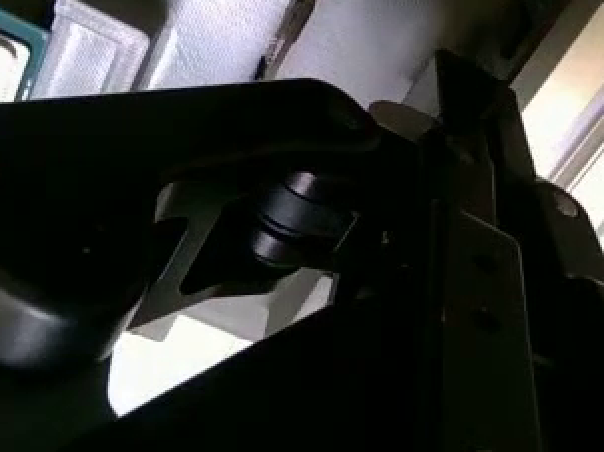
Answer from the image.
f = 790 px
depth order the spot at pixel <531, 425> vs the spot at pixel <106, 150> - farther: The spot at pixel <106, 150>
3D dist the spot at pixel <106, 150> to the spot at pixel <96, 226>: 1.2 cm
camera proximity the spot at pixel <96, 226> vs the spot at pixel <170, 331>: The spot at pixel <96, 226>
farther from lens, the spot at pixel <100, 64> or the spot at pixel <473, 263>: The spot at pixel <100, 64>
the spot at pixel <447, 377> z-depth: 7.1 cm
